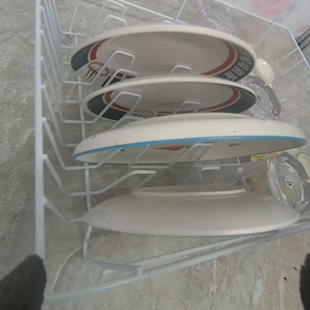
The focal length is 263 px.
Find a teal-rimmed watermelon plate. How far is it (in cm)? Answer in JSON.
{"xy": [189, 137], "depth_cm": 15.3}
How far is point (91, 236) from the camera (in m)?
0.266
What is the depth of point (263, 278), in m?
0.350
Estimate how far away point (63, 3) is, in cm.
40.0
